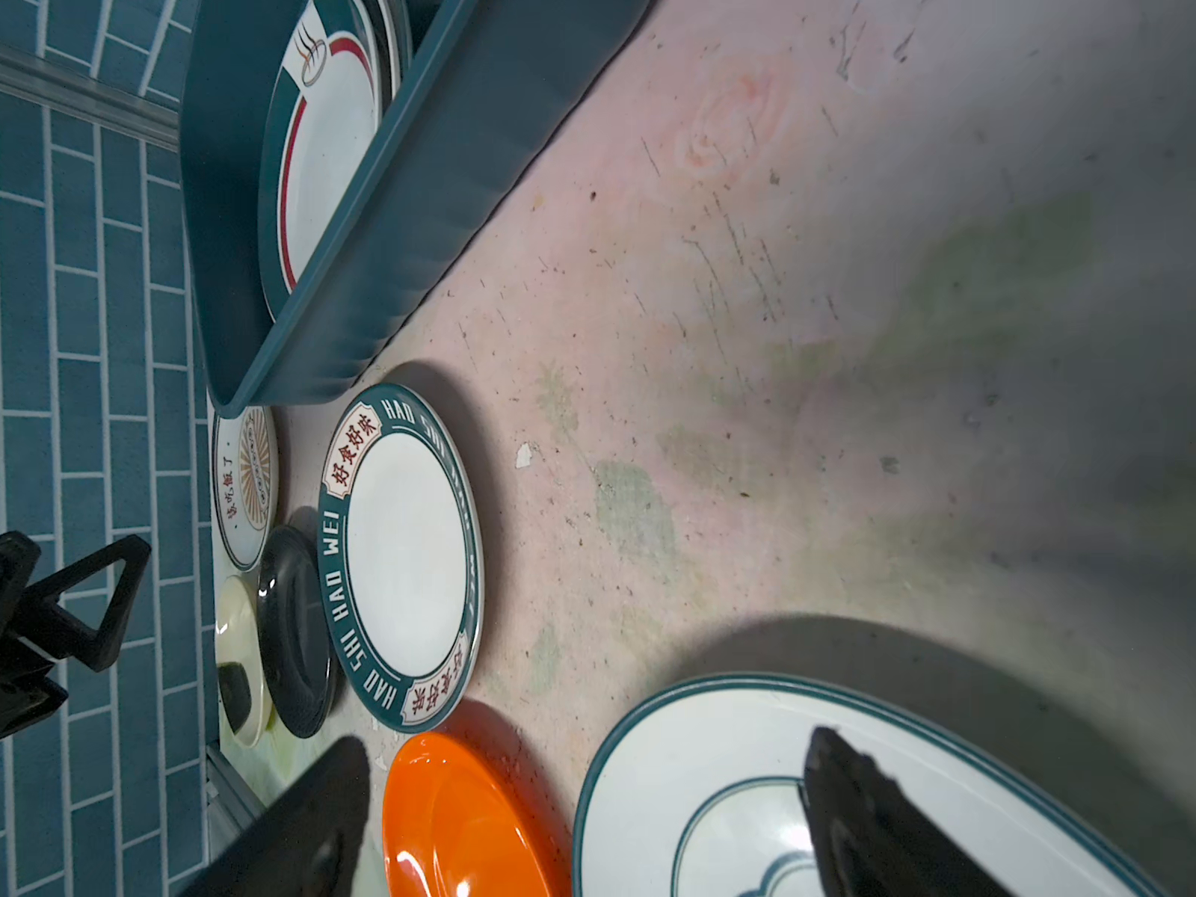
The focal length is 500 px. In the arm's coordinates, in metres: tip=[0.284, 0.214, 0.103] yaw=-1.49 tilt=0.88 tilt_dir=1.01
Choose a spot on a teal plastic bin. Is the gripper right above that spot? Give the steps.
Teal plastic bin: pixel (507, 63)
Going straight down, the gripper lands at: (770, 643)
Error right in the image ≈ -0.061 m
Error up in the image ≈ 0.176 m
Image right, in the arm's axes = (cos(yaw), sin(yaw)) = (cos(-1.49), sin(-1.49)) = (0.081, -0.997)
Image up, in the arm's axes = (-sin(yaw), cos(yaw)) = (0.997, 0.081)
Move = error right × image right + error up × image up = -0.061 × (0.081, -0.997) + 0.176 × (0.997, 0.081) = (0.171, 0.075) m
Goal = tip + move = (0.284, 0.214) + (0.171, 0.075) = (0.455, 0.289) m
Distance to move = √(0.171² + 0.075²) = 0.187 m
Lined up (within 0.02 m)? 0.187 ≥ 0.02, so no
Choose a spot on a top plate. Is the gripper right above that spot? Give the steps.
Top plate: pixel (323, 113)
Going straight down, the gripper lands at: (770, 643)
Error right in the image ≈ -0.269 m
Error up in the image ≈ 0.268 m
Image right, in the arm's axes = (cos(yaw), sin(yaw)) = (cos(-1.49), sin(-1.49)) = (0.081, -0.997)
Image up, in the arm's axes = (-sin(yaw), cos(yaw)) = (0.997, 0.081)
Move = error right × image right + error up × image up = -0.269 × (0.081, -0.997) + 0.268 × (0.997, 0.081) = (0.245, 0.290) m
Goal = tip + move = (0.284, 0.214) + (0.245, 0.290) = (0.529, 0.504) m
Distance to move = √(0.245² + 0.290²) = 0.380 m
Lined up (within 0.02 m)? 0.380 ≥ 0.02, so no
